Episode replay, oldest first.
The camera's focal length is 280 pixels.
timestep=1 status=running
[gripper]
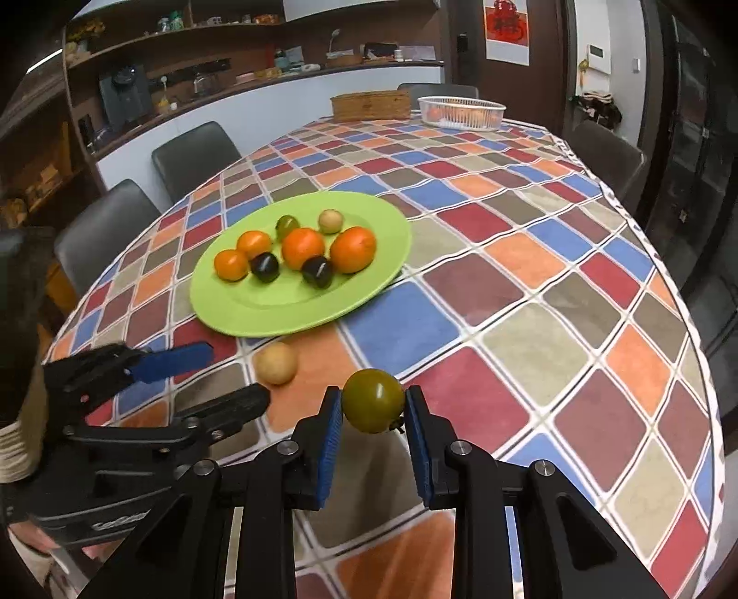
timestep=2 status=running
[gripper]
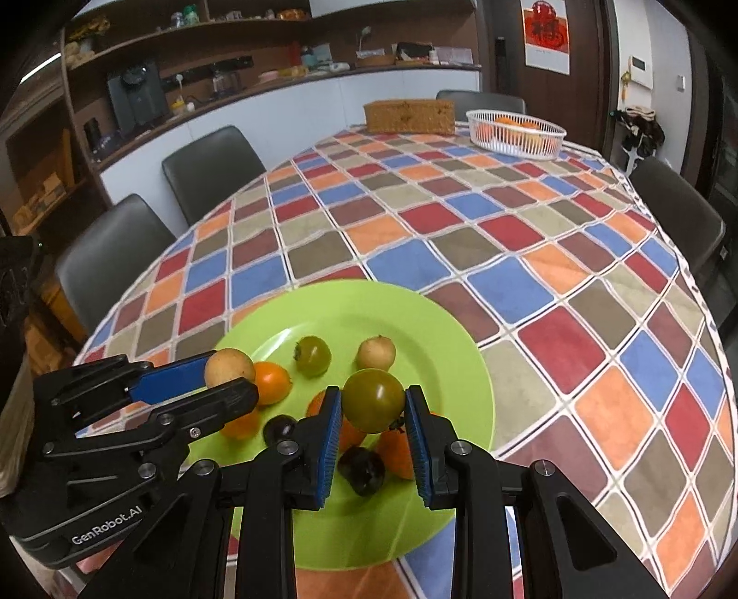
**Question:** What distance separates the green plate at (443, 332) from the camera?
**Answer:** 7.9 inches or so.

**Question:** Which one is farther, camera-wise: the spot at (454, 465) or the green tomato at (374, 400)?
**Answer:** The green tomato at (374, 400) is the farther one.

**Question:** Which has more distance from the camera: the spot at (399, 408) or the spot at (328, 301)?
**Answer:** The spot at (328, 301) is further away.

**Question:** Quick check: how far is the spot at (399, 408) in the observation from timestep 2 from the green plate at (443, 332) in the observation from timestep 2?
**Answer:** roughly 3.9 inches

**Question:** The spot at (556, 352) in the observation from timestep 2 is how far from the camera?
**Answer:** Estimated at 7.7 inches.

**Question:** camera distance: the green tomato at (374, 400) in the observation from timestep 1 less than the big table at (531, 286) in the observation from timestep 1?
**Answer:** yes

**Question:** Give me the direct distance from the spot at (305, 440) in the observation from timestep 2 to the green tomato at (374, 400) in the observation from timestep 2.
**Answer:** They're about 1.4 inches apart.

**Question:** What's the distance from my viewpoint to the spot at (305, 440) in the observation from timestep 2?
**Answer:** The spot at (305, 440) in the observation from timestep 2 sits about 3.3 inches away.

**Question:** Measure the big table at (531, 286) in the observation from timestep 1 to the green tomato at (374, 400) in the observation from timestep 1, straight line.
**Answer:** My estimate is 7.2 inches.

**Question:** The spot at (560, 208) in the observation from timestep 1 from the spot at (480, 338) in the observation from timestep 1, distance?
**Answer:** Looks like 10.6 inches.

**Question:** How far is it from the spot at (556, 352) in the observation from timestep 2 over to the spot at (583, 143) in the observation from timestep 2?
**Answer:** It's about 88.9 inches.

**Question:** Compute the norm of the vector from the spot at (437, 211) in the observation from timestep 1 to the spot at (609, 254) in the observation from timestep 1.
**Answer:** roughly 8.5 inches

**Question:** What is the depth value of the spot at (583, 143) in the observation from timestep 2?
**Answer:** I'd say 53.8 inches.

